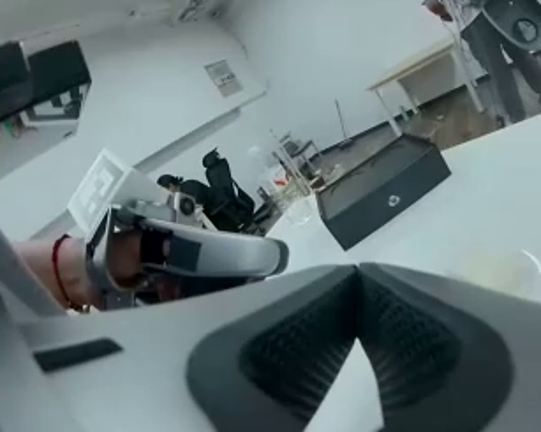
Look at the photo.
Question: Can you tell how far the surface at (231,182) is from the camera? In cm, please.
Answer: 311.3 centimeters

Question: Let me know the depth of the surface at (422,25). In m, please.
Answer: 2.158 meters

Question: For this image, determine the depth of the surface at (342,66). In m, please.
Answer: 3.070 meters

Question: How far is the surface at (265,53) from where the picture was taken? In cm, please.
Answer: 365.9 centimeters

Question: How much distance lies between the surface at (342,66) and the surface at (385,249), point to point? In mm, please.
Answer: 3419 millimeters

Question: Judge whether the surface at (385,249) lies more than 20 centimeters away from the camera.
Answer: yes

